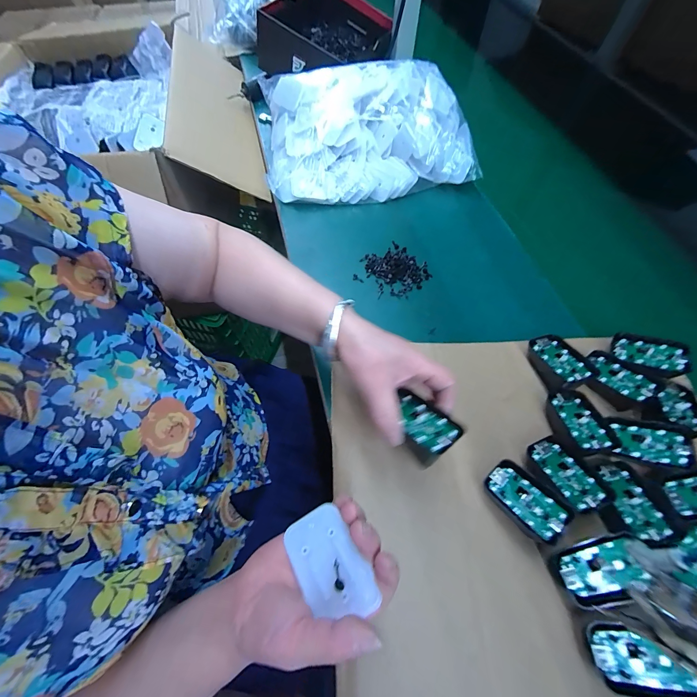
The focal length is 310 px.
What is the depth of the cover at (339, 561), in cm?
21.0
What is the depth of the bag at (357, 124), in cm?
54.5
